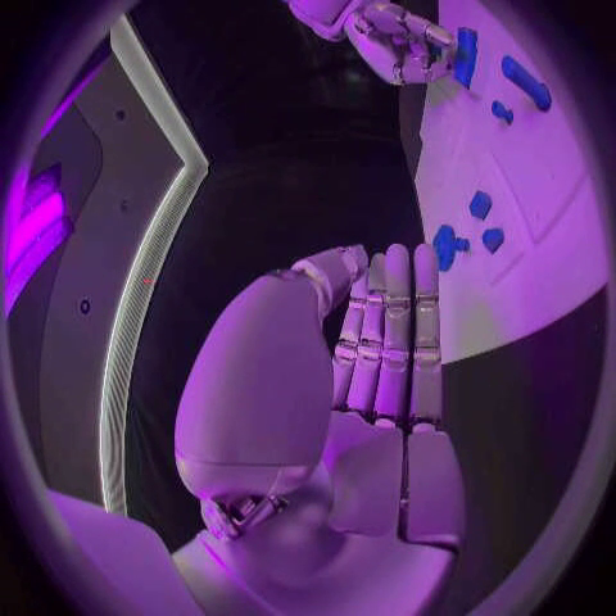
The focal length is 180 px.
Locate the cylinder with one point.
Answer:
[465, 55]

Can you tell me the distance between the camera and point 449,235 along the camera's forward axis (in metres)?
0.212

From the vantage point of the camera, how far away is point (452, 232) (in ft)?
0.681

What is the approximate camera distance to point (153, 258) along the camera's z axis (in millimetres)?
1277

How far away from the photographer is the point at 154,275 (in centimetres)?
129.4
